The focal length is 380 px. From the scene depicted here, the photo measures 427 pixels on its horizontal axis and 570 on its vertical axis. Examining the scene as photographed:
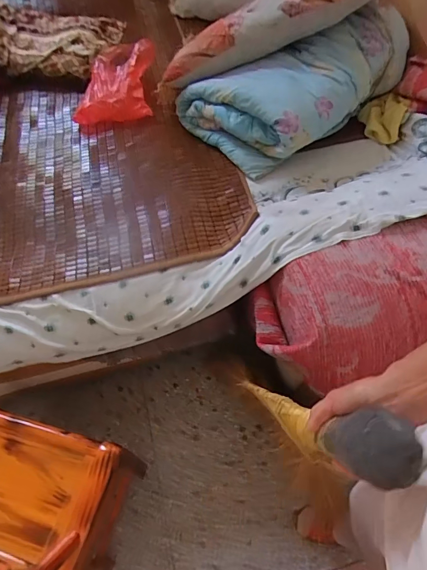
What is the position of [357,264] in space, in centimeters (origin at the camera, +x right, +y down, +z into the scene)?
(29.1, -4.1, 76.5)

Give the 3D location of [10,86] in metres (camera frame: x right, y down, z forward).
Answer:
(-0.768, -0.748, 1.424)

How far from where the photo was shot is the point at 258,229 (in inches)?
33.53

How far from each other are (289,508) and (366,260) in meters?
0.705

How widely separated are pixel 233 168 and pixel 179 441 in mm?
818

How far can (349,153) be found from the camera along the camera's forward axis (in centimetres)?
111.4

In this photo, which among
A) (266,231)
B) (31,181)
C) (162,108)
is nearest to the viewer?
(266,231)

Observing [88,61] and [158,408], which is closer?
[158,408]

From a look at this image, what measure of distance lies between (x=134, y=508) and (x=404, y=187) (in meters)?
1.081

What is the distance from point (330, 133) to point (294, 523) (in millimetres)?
1108

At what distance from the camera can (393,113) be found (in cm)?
110.7

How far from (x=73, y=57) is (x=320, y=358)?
136.8cm

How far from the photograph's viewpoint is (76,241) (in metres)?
1.001

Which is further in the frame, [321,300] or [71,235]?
[71,235]

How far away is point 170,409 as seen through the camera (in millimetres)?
1181

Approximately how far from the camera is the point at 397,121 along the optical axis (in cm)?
109.6

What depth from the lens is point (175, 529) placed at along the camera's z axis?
101.3 cm

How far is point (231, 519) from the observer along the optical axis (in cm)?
101.6

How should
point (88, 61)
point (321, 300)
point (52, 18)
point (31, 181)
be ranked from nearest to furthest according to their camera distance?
point (321, 300) < point (31, 181) < point (88, 61) < point (52, 18)

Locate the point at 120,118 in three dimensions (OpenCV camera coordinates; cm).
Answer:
(-29.6, -53.1, 120.2)

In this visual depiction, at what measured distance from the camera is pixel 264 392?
2.523 ft

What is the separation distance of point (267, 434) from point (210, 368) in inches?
10.72

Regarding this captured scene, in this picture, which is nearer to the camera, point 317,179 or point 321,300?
point 321,300
